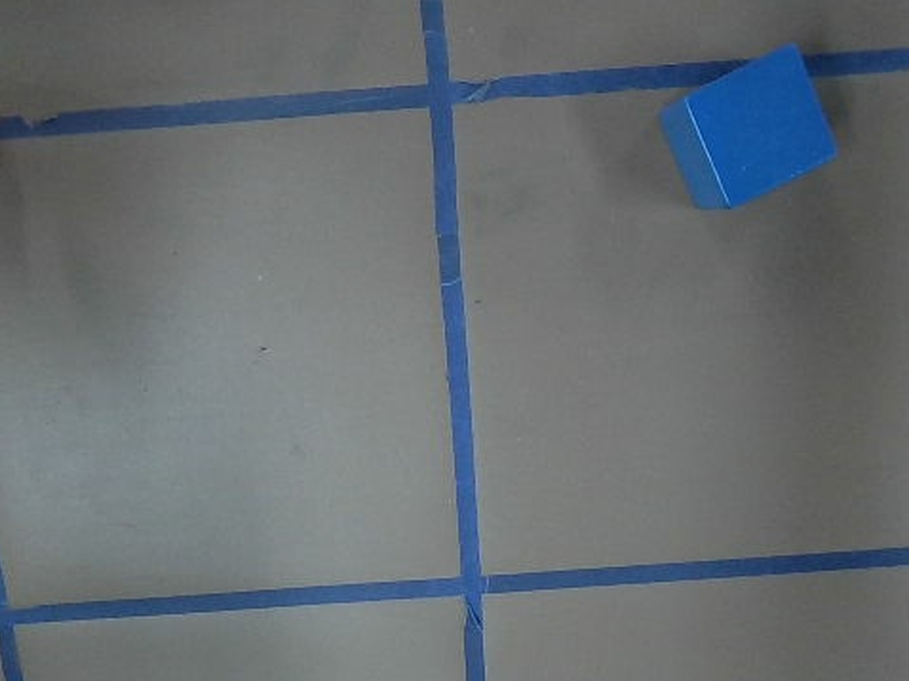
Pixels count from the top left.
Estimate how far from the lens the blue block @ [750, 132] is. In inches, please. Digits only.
14.0
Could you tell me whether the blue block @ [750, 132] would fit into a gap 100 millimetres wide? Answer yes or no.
Yes
